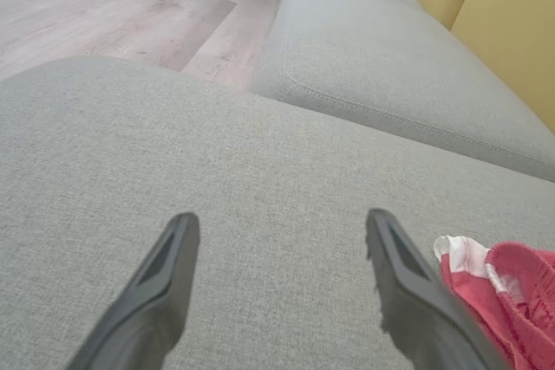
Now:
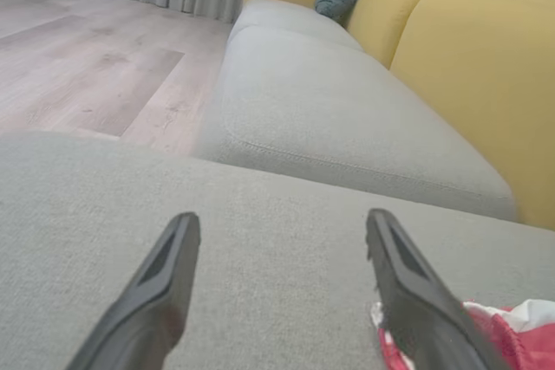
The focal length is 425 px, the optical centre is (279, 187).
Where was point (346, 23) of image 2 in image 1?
out of view
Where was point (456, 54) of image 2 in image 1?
[526, 17]
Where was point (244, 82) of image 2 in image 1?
[303, 29]
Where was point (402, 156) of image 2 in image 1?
[462, 114]
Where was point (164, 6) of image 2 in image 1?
out of view
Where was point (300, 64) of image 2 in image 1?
[360, 16]
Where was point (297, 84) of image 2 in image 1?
[356, 35]
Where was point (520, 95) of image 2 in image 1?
out of view
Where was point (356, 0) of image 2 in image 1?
out of view
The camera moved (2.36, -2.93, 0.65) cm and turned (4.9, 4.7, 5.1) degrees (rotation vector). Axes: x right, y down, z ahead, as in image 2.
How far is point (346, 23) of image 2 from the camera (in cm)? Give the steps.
In image 1: out of view, so can't triangulate
Depth: about 239.0 cm
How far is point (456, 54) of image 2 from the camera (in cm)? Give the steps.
In image 1: (526, 17)
Lens distortion: small
Corrected for the turn = (526, 17) rotated by (-4.9, -4.7, -5.1) degrees = (462, 46)
Shift in y = 46 - 54 = -8 px, too small to triangulate
Depth: about 114.8 cm
